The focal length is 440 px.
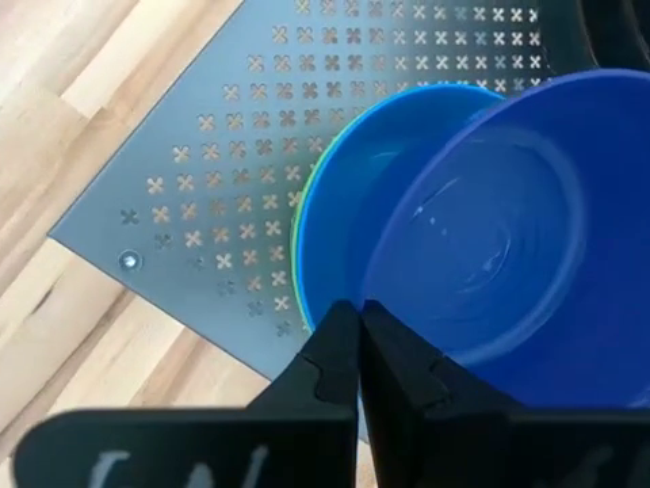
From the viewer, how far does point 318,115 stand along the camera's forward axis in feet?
0.630

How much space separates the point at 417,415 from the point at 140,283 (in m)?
0.143

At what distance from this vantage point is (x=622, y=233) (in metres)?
0.149

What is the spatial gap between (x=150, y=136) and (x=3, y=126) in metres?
0.181

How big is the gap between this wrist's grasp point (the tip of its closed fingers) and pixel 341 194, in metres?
0.053

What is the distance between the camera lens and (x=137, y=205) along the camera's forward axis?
17.0cm

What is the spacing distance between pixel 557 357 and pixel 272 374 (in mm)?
115

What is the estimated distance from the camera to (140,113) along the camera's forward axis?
1.007ft

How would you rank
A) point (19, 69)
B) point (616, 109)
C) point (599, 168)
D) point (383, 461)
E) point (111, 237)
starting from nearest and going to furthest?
point (383, 461)
point (616, 109)
point (599, 168)
point (111, 237)
point (19, 69)

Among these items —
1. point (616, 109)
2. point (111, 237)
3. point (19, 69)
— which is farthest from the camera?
point (19, 69)

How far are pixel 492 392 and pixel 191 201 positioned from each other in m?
0.143

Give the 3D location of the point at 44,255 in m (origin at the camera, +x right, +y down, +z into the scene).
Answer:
(-0.192, 0.008, 0.295)

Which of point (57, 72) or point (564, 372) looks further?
point (57, 72)

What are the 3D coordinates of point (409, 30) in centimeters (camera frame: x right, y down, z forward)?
(3.9, -9.8, 20.3)

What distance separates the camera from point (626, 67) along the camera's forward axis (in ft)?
0.543

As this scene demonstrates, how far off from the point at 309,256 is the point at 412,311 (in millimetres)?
38

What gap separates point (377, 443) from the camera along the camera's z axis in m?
0.086

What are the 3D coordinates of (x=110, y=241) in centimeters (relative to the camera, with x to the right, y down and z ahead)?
(-8.3, -0.1, 16.8)

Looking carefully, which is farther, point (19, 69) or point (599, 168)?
point (19, 69)

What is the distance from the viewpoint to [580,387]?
0.142m

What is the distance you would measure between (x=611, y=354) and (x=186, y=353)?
0.924ft

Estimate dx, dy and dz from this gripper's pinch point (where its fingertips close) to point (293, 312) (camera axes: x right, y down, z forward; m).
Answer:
(-0.023, 0.011, 0.088)

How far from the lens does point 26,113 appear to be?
0.282 metres

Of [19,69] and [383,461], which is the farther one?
[19,69]

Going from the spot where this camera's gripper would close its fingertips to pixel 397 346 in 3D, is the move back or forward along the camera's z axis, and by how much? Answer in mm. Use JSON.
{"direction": "back", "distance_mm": 30}

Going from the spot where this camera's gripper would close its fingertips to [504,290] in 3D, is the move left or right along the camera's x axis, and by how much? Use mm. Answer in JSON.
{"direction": "right", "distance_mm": 55}

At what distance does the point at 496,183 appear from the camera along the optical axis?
5.72 inches
